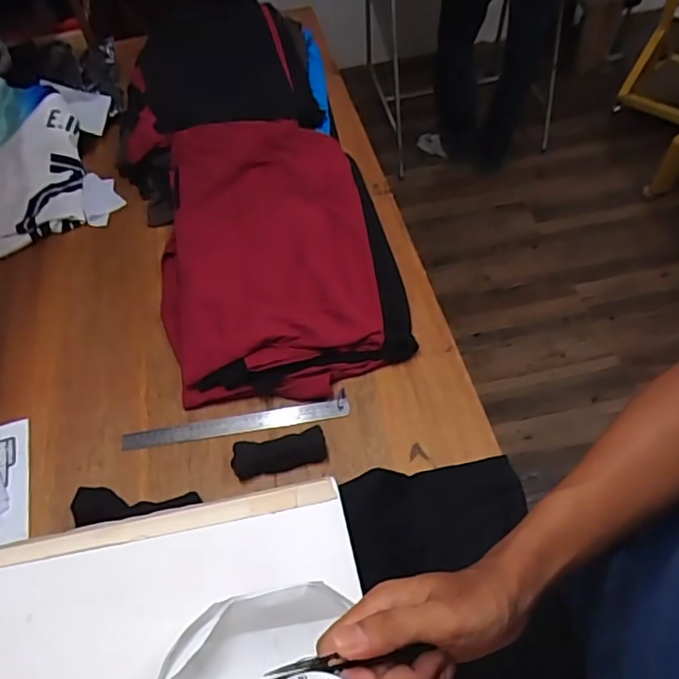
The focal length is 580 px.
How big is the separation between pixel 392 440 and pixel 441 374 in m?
0.13

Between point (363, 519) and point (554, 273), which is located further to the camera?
point (554, 273)

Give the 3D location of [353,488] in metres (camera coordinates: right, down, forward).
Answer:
(0.018, 0.183, 0.689)

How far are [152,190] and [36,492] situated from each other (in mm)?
591

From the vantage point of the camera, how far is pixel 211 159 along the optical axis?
3.449ft

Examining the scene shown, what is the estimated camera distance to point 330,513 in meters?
0.56

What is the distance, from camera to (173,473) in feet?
2.51

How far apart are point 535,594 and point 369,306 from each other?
581 mm

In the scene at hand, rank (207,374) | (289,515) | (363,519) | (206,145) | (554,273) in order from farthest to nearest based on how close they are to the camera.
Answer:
(554,273) > (206,145) > (207,374) > (363,519) > (289,515)

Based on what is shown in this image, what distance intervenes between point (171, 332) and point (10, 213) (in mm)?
485

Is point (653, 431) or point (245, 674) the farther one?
point (245, 674)

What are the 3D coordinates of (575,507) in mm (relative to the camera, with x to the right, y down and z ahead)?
(159, 113, 379)

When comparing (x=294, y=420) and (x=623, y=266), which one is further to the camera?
(x=623, y=266)

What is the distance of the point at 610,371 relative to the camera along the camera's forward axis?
1.76m

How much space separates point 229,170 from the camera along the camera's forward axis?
1.04 m

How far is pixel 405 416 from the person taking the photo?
0.81 meters

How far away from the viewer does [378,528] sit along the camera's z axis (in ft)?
2.23

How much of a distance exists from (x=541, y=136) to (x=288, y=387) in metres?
2.20

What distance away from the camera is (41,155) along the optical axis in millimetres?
1187

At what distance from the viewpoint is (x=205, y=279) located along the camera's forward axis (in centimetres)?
91.7

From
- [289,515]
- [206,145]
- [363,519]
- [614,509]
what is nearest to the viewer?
[614,509]

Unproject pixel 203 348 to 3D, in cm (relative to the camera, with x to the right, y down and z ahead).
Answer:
(-19.6, 1.5, 83.2)

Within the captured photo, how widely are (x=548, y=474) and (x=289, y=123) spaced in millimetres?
1103
